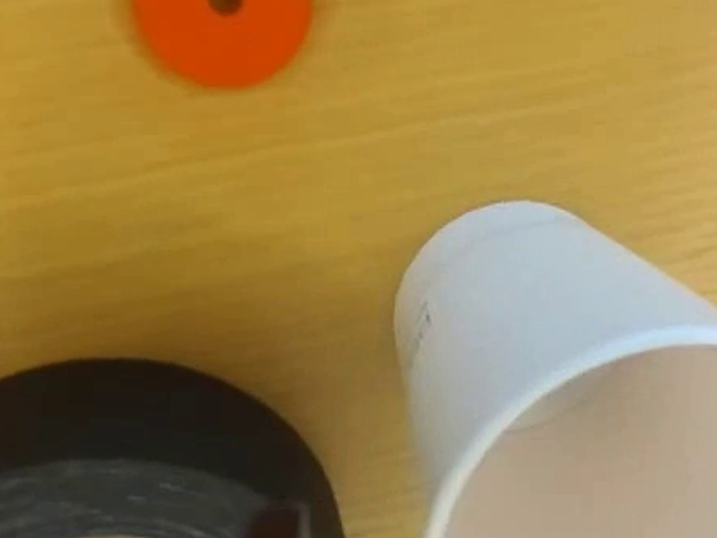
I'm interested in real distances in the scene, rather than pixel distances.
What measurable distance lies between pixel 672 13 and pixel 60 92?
5.46 inches

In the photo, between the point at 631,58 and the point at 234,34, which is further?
the point at 631,58

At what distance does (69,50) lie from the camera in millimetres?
259

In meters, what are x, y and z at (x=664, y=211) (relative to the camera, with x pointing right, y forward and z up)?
(0.076, 0.293, 0.014)

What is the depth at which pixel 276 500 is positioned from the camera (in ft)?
0.835

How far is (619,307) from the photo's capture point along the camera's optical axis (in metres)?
0.196

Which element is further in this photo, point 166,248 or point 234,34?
point 166,248

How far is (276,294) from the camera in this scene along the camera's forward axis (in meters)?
0.287

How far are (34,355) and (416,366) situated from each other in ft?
0.318

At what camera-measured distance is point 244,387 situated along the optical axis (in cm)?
29.4

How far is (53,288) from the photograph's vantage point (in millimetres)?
278

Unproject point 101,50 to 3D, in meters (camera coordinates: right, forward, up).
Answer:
(-0.055, 0.260, 0.046)

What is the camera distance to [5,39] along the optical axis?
257 millimetres

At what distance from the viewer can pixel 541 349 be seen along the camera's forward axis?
7.55 inches

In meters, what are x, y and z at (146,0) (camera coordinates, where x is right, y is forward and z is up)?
(-0.043, 0.248, 0.054)

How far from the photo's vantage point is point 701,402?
0.260 m

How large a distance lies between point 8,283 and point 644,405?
0.151 m

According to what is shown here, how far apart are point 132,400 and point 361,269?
0.207ft

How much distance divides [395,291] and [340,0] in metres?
0.070
